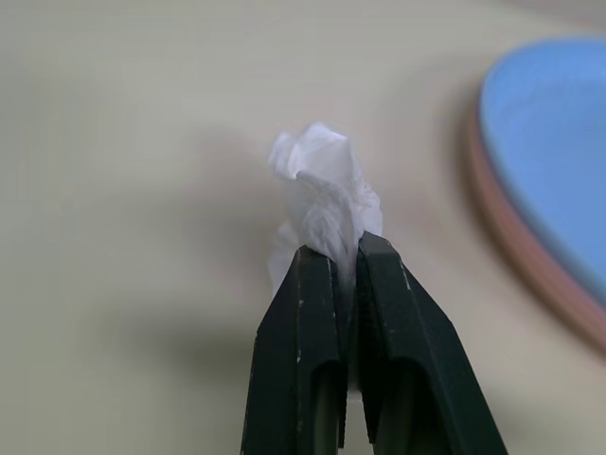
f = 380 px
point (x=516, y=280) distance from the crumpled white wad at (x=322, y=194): 4 in
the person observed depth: no person in view
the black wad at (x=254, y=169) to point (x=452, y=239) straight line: not visible
